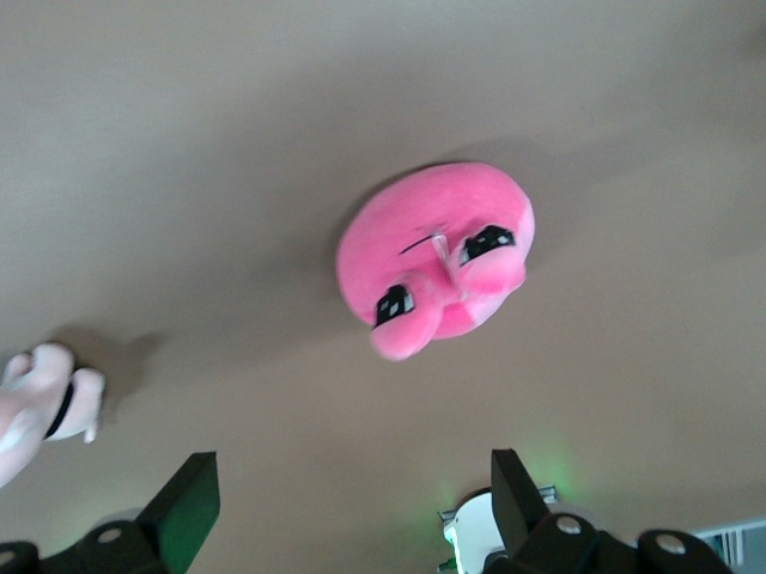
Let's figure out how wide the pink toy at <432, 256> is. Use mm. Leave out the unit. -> 183
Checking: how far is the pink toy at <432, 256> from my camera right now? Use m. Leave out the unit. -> 0.358
